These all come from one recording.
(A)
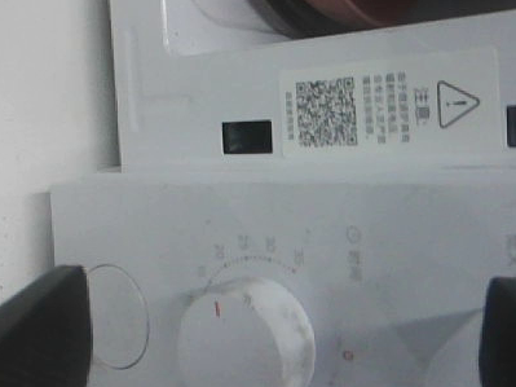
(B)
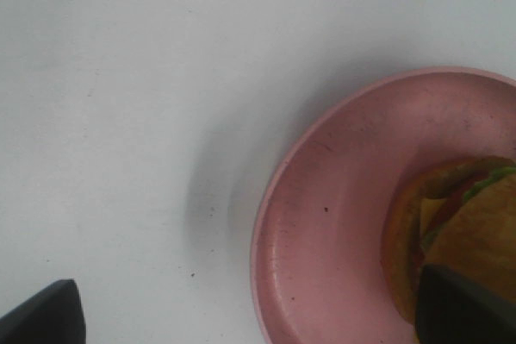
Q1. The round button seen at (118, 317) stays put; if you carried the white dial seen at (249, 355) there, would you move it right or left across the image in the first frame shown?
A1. left

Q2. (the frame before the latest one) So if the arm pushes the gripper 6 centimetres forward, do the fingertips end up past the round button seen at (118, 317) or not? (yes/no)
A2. No

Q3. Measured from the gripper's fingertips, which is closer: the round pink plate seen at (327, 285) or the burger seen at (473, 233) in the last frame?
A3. burger

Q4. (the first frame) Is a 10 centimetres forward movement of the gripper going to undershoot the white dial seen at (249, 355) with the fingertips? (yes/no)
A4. No

